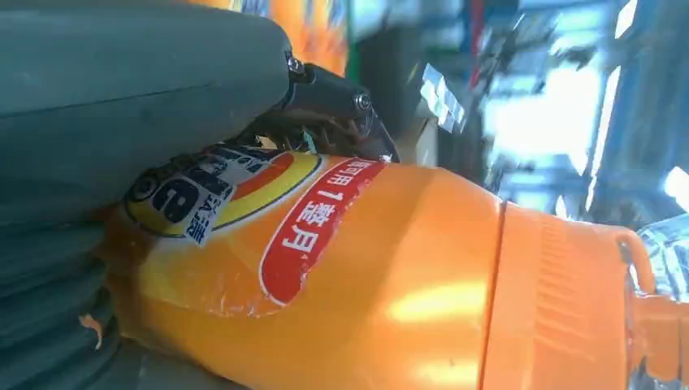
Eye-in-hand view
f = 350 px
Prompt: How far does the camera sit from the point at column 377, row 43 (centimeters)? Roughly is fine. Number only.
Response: 74

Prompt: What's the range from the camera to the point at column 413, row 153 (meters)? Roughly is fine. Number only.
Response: 0.83

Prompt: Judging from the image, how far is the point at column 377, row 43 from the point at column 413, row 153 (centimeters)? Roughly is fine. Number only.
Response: 26

